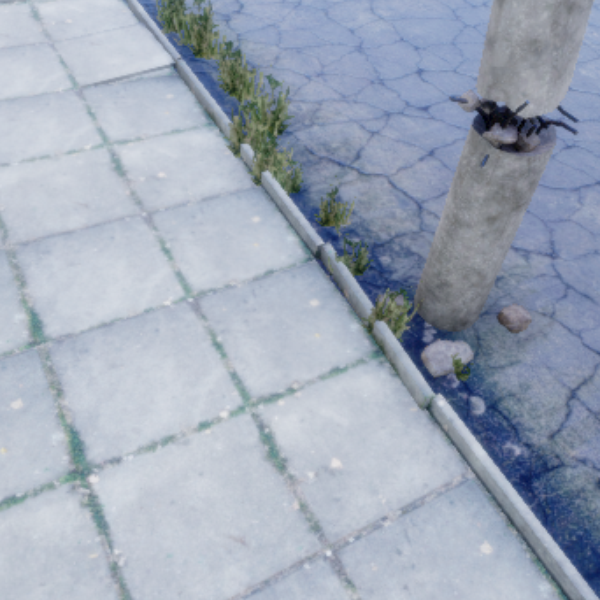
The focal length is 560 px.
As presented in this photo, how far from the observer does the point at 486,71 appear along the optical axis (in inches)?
113

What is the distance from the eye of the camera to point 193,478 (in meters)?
3.12

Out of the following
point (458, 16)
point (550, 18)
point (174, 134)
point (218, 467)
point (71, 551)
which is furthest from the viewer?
point (458, 16)

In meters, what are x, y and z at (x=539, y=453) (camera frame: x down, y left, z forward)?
(0.97, -1.50, 3.33)

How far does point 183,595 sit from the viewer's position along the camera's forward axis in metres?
2.69

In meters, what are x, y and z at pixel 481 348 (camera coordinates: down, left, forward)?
(0.36, -1.30, 3.88)

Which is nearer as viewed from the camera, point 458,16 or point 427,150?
point 427,150

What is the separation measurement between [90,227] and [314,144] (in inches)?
86.4

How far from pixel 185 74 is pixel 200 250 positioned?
96.2 inches

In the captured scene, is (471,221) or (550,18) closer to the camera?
(550,18)

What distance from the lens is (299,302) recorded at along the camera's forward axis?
161 inches

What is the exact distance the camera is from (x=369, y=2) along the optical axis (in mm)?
7823

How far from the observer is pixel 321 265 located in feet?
14.3

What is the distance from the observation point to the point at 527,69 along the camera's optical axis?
275 cm

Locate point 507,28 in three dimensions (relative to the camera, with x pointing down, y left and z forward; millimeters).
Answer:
(-1244, -979, 2705)

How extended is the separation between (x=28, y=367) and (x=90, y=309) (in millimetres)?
559

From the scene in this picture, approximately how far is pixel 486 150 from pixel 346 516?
2.12 m

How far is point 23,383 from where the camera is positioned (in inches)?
137

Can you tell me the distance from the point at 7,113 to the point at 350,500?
184 inches

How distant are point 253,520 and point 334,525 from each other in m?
0.44

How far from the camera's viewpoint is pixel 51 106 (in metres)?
5.58

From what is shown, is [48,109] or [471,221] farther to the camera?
[48,109]

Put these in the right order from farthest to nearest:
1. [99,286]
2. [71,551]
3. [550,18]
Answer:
[99,286] > [71,551] > [550,18]
